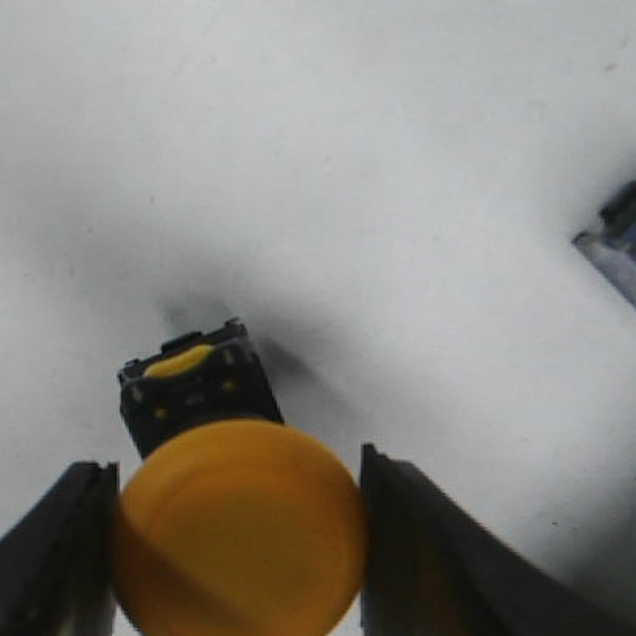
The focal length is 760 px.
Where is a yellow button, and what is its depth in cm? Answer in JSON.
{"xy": [240, 532], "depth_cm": 11.5}
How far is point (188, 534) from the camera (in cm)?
11.5
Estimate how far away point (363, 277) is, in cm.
19.5
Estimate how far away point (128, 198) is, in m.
0.186
